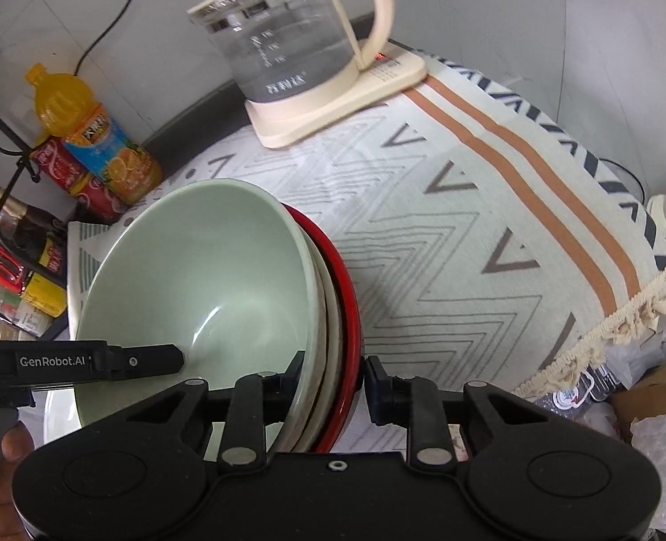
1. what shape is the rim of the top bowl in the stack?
It's round.
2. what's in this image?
A black gripper is at a stack of bowls on a table with a patterned, fringed cloth, with a glass kettle and some drinks and bottles behind it.
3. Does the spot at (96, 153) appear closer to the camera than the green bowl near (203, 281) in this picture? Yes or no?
no
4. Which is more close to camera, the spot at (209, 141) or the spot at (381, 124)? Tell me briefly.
It's the spot at (381, 124).
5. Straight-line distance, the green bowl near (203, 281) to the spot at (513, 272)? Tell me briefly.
About 212 millimeters, straight-line.
